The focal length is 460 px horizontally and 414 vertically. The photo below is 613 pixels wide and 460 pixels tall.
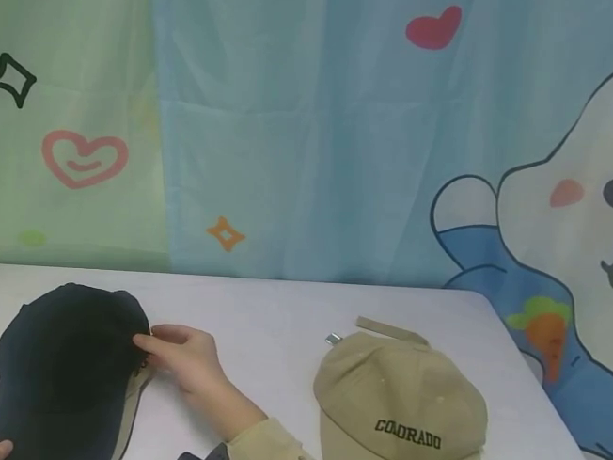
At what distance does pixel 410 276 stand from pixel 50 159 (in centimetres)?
60.7

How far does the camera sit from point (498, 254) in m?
0.758

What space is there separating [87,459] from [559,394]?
615 millimetres

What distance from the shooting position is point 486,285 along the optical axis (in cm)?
82.8

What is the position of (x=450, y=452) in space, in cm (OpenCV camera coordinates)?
(15.5, 27.8, 57.7)

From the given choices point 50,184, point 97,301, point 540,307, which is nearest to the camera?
point 97,301

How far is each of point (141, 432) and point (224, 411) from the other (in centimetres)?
14.2

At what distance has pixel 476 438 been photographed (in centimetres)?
60.0

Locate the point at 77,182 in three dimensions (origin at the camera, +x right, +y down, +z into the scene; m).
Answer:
(-0.334, -0.080, 0.634)

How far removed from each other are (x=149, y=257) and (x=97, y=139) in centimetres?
24.5

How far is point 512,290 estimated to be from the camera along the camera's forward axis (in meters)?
0.759

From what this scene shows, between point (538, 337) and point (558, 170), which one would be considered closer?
point (558, 170)

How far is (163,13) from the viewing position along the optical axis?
503 mm

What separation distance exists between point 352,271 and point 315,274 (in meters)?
0.058

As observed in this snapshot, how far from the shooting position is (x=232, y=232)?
0.721 m

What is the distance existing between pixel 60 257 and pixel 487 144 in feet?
2.182

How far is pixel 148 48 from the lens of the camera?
53.5 centimetres

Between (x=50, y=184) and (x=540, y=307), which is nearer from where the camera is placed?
(x=50, y=184)

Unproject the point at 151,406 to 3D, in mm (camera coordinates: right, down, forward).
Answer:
(-192, 250, 559)

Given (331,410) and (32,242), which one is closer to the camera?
(331,410)

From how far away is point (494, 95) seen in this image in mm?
619

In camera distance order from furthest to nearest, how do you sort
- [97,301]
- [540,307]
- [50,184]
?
1. [540,307]
2. [50,184]
3. [97,301]

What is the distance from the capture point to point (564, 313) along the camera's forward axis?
0.753m
